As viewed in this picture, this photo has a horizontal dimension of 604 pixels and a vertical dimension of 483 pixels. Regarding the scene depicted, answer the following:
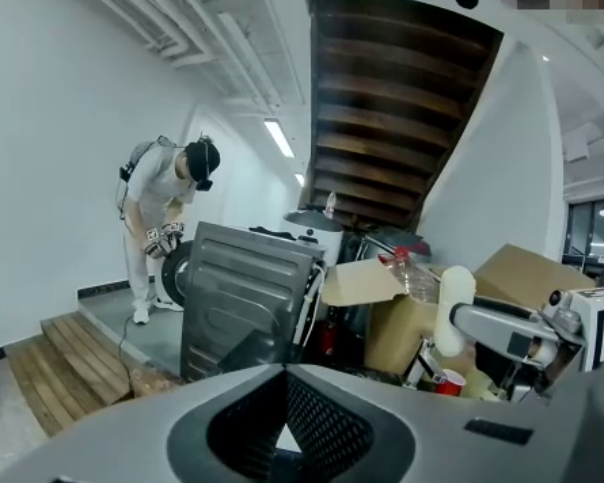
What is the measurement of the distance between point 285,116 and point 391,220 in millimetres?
2165

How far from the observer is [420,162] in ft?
5.94

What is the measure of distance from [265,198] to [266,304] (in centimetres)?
400.9

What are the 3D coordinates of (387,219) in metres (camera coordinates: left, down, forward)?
(-1.067, -0.291, 2.484)

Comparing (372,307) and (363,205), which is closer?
(372,307)

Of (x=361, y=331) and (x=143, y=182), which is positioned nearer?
(x=143, y=182)

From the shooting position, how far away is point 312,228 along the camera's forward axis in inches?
61.87

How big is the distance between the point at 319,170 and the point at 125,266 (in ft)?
7.45

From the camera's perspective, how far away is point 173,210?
1.33 meters

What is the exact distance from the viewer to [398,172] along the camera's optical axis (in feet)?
6.72

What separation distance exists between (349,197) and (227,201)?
186.1 centimetres

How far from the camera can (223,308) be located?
2.528 ft

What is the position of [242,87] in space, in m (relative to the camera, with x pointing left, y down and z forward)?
(0.670, -1.833, 2.089)

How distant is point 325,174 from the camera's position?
95.03 inches

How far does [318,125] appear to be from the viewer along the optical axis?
1880mm

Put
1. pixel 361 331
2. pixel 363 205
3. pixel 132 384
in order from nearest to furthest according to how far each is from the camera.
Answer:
pixel 132 384, pixel 361 331, pixel 363 205

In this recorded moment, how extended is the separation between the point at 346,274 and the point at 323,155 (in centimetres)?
174.5

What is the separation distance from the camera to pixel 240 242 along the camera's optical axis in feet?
2.49

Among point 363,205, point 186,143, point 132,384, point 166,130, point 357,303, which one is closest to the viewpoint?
point 357,303

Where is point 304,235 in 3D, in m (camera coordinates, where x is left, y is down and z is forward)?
(-0.021, -0.048, 1.573)

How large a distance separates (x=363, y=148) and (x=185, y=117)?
189.7 cm

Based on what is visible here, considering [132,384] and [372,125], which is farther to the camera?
[372,125]

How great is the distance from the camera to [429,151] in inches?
68.34
